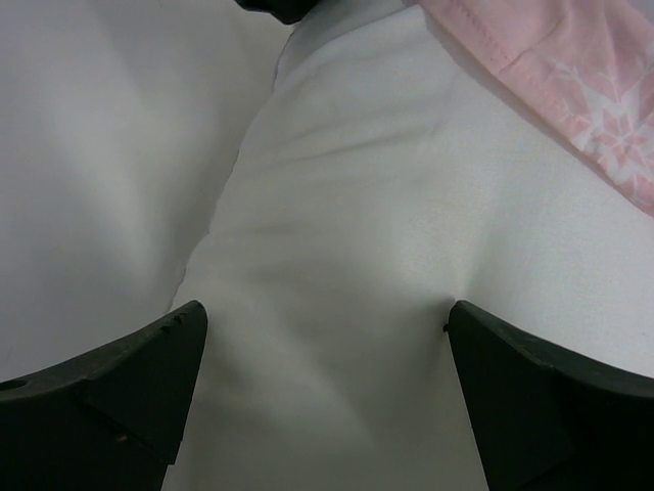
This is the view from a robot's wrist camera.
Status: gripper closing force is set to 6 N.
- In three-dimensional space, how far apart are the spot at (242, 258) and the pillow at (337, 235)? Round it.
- Approx. 0.04m
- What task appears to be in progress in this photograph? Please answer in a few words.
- Handling bedding, possibly fitting a pillowcase.
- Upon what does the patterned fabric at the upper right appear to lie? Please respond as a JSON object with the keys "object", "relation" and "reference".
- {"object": "patterned fabric", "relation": "on", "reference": "white pillow-like item"}
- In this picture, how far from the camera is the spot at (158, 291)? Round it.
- Approx. 0.25m
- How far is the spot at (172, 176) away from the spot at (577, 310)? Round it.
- Approx. 0.24m
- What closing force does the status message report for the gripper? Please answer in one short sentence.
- The reported closing force is 6 N.
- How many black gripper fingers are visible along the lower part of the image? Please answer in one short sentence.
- Two black gripper fingers are visible.
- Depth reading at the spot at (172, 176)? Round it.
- Approx. 0.27m
